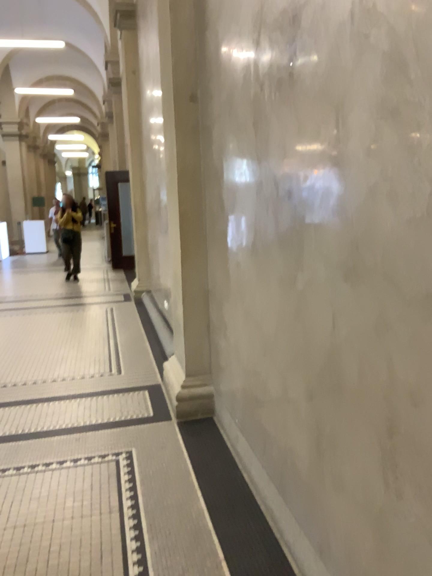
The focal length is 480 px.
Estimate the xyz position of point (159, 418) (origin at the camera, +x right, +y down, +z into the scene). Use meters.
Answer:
(-0.40, 0.93, 3.41)

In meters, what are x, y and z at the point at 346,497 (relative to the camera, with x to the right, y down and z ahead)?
(0.40, 0.66, 1.51)

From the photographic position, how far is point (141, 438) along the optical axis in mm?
3133

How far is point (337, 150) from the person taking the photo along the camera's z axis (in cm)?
141

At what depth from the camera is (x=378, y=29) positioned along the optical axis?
1.17 metres

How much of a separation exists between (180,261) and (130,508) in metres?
1.63

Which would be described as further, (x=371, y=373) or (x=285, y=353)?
(x=285, y=353)

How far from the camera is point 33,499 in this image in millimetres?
2508

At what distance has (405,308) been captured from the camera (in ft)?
3.76

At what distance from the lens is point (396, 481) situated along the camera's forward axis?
1.24 meters

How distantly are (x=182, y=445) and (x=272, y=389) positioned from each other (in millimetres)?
1118

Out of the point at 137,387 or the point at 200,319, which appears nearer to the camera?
the point at 200,319

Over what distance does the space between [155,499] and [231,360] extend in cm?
84

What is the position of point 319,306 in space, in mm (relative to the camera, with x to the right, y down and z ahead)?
(341, 66, 1608)

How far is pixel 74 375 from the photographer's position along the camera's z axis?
4289 millimetres

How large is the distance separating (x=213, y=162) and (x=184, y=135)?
54 cm

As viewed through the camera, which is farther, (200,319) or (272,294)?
(200,319)

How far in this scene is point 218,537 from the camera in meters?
2.19

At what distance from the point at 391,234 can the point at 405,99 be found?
308 mm

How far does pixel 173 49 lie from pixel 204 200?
1.08 metres

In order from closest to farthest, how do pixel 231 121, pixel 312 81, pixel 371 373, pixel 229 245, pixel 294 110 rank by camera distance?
pixel 371 373
pixel 312 81
pixel 294 110
pixel 231 121
pixel 229 245

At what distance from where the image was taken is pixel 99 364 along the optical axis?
455 cm

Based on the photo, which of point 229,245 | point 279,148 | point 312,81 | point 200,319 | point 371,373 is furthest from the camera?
point 200,319
